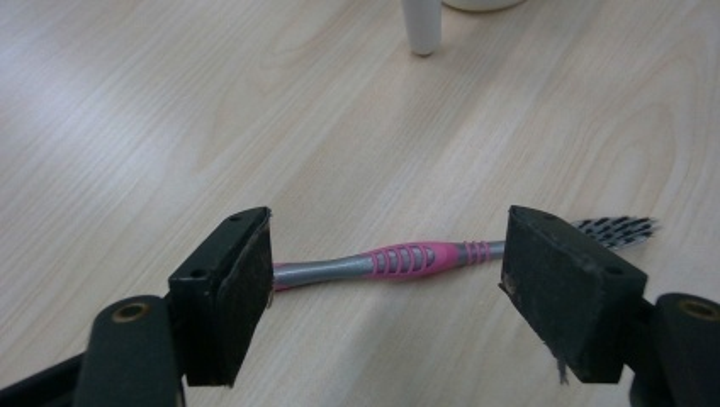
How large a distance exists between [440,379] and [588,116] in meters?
0.130

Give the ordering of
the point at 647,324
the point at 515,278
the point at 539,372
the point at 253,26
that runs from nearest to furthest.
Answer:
1. the point at 647,324
2. the point at 515,278
3. the point at 539,372
4. the point at 253,26

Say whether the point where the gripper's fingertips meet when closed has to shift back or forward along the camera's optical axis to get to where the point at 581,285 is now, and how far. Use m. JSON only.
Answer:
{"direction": "back", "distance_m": 0.043}

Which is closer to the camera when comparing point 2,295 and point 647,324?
point 647,324

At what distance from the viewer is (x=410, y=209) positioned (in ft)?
0.532

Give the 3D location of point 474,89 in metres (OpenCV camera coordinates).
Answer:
(0.057, -0.057, 0.183)

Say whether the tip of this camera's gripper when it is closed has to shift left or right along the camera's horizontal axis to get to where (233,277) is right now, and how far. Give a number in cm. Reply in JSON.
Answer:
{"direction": "left", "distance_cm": 3.5}

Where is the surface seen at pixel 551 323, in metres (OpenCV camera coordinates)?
(0.042, 0.026, 0.080)

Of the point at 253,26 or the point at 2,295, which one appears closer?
the point at 2,295

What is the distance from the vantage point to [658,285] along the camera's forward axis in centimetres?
12.9

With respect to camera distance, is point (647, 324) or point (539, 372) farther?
point (539, 372)

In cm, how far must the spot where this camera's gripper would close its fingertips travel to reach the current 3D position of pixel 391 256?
3.4

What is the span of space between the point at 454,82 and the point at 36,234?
0.242 meters

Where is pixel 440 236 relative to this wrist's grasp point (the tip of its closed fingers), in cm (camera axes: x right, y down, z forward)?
(2.4, 0.6, 4.0)

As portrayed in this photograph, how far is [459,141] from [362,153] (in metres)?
0.046

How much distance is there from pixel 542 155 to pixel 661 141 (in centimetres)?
4.6

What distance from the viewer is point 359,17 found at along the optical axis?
8.84 inches

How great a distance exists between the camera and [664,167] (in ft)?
0.482

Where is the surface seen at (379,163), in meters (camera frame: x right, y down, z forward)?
(0.009, -0.019, 0.176)

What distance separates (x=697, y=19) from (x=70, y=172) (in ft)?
1.126

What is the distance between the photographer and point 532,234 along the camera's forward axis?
87 millimetres

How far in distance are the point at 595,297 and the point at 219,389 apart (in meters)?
0.139

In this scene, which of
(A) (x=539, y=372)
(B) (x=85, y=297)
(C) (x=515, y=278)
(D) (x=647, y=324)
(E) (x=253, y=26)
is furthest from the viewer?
(E) (x=253, y=26)

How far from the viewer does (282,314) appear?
0.154 m

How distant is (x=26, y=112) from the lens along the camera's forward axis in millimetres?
258

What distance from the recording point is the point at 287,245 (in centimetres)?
16.7

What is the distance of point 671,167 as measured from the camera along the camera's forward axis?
146mm
